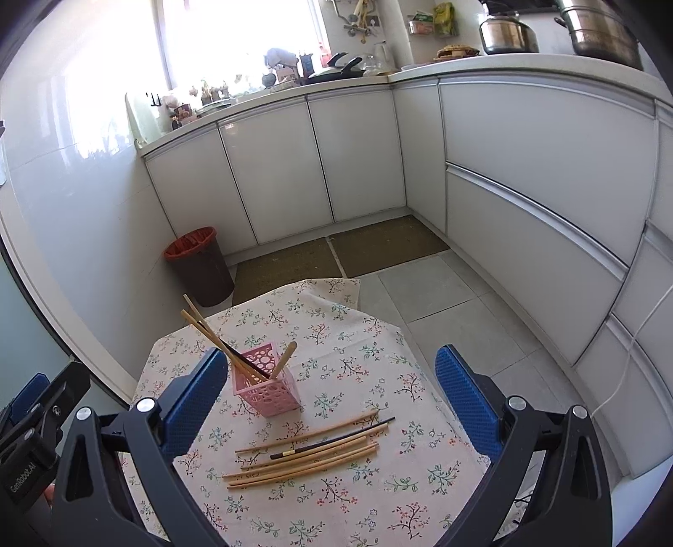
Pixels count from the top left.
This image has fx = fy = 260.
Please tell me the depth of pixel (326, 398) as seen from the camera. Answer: 0.398m
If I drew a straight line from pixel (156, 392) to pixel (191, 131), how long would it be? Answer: 1.028m
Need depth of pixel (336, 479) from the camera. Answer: 0.283m
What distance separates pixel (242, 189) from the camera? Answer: 1.105m
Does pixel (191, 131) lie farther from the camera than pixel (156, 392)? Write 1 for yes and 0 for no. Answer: 1
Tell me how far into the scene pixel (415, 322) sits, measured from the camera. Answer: 0.815m
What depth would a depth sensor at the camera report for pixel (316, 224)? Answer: 1.301m
